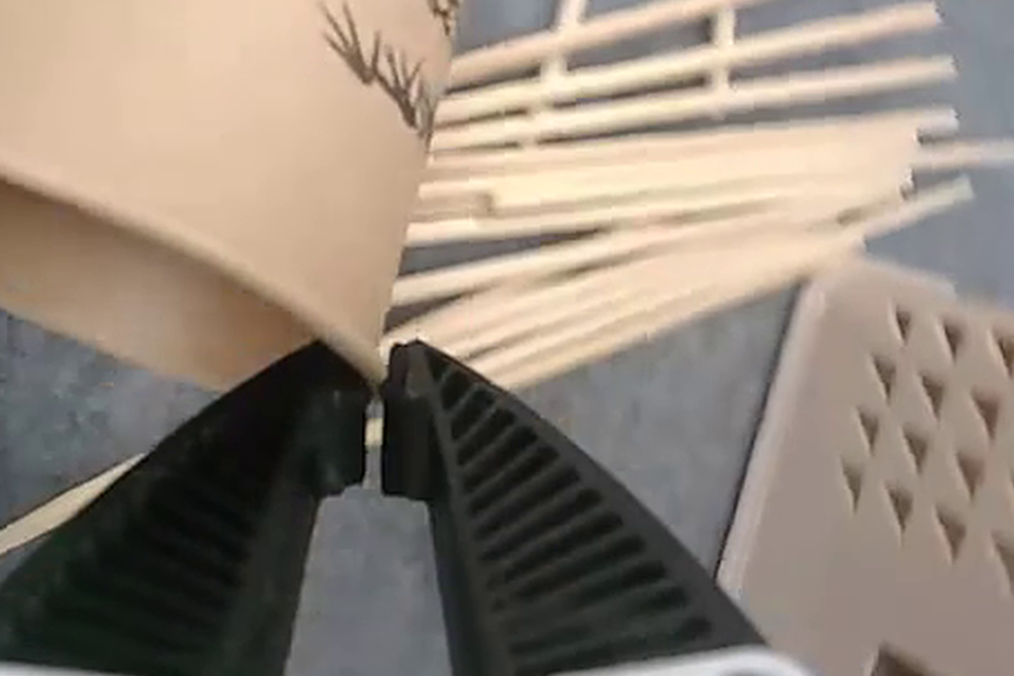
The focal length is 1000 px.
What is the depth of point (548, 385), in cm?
26.7
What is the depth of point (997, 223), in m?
0.33
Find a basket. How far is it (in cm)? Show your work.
Position in the image: (968, 474)
Endpoints: (928, 675), (987, 304)
Span in pixels = √((987 − 928)² + (675 − 304)²) = 376 px
True span ≈ 9.1 cm
Depth = focal length × true span ÷ span in pixels = 1000 × 9.1 ÷ 376 = 24.2 cm
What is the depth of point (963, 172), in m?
0.32
